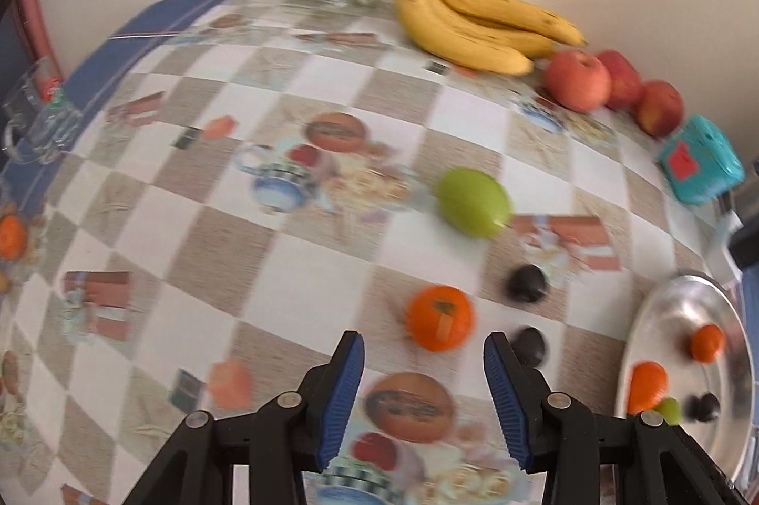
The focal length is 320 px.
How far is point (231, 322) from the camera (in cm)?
16.4
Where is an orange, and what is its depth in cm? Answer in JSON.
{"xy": [650, 382], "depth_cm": 15.9}
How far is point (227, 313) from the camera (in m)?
0.166
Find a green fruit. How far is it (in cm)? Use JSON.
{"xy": [475, 204], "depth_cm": 18.8}
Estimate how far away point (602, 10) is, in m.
0.284
